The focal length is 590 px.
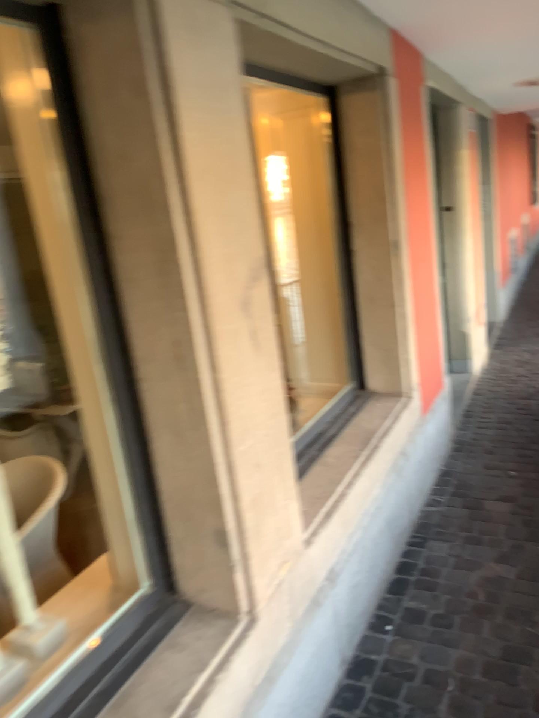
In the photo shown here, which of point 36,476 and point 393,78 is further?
point 36,476

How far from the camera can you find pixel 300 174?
2709 millimetres

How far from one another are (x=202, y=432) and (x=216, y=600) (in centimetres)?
44

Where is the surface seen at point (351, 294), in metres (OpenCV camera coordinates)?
(0.37, -0.28, 2.70)

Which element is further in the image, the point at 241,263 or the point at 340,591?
the point at 340,591

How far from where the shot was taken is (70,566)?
2.99 metres

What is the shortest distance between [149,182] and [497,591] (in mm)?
1854

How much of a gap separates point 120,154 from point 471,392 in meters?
3.51

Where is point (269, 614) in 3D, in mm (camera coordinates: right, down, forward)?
(-3, 656, 1513)

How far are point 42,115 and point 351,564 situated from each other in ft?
5.25

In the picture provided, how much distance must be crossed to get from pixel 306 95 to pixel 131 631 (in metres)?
2.14

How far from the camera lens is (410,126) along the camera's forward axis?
9.30 ft

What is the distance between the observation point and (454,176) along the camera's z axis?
4.27m

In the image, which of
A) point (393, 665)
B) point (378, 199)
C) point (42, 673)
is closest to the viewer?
point (42, 673)

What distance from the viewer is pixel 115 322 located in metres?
1.32

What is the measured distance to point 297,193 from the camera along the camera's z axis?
2.75m

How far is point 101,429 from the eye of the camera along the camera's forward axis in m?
1.45

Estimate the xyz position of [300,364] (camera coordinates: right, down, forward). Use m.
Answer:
(0.15, 0.04, 3.01)

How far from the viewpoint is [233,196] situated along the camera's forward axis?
4.42ft

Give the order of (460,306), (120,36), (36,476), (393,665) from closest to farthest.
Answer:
(120,36), (393,665), (36,476), (460,306)

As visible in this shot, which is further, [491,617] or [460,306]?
[460,306]

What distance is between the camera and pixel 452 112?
4125 mm

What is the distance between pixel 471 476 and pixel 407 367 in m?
0.72
